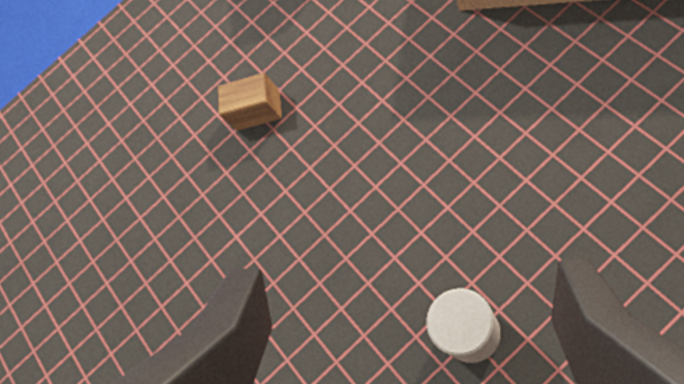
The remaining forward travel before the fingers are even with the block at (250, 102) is 0.223 m.
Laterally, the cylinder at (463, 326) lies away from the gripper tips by 0.024 m to the right.
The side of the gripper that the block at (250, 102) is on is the left.
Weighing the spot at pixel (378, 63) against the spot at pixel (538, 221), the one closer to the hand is the spot at pixel (538, 221).
